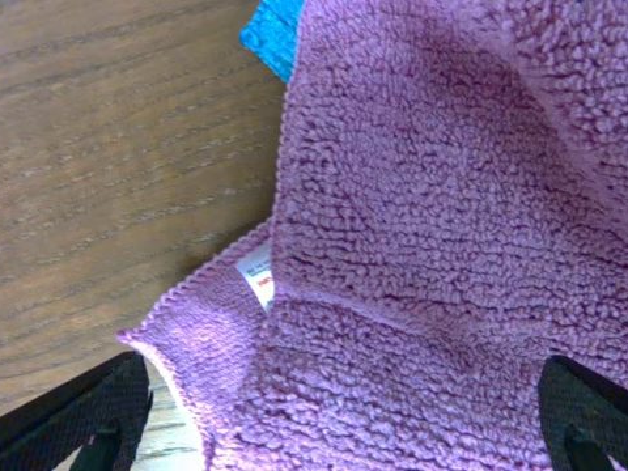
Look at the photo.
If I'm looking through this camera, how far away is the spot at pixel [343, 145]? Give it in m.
Roughly 0.122m.

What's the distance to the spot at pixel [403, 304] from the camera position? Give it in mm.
Roughly 122mm.

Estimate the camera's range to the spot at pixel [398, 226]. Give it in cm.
Roughly 12.3cm.

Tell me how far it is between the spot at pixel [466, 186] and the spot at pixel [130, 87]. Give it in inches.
Roughly 4.2in.

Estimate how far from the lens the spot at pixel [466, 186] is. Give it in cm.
Roughly 12.2cm.

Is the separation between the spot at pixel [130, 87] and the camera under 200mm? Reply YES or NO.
YES.

